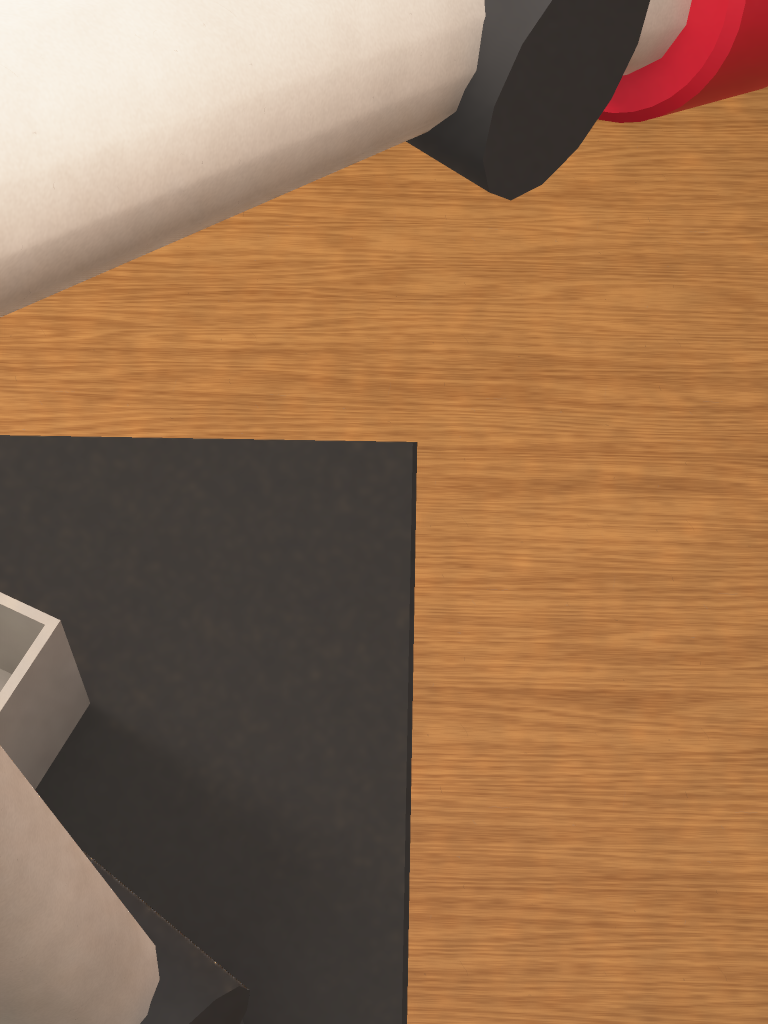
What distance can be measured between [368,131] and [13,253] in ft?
0.359

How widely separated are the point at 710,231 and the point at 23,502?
1.412m

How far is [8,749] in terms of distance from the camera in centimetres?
67.5

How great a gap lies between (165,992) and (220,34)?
30.6cm

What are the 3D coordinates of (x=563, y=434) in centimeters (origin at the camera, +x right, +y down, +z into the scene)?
(19.2, -8.3, 191.7)

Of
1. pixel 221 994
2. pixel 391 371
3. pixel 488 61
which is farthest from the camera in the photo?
pixel 391 371

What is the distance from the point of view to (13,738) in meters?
0.676

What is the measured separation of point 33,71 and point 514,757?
150.9 centimetres

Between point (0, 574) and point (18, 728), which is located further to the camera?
point (0, 574)

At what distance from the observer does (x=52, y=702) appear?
69.8 centimetres

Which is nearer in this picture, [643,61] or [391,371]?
[643,61]

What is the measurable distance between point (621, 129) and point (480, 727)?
2.596 ft

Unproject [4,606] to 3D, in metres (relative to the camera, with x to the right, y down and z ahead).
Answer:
(-0.143, 0.036, 0.676)

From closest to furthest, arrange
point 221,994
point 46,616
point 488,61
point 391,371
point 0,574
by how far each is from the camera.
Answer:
point 488,61 → point 221,994 → point 46,616 → point 0,574 → point 391,371

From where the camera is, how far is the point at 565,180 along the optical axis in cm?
209.5

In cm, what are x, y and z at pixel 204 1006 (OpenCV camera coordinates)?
(-5.1, 14.1, 51.2)

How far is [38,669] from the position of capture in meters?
0.672

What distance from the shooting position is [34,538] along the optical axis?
77.7 cm

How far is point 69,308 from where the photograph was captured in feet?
6.582

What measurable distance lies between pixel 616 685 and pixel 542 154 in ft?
4.562

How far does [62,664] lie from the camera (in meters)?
0.692

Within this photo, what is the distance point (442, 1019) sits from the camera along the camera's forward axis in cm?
160.4
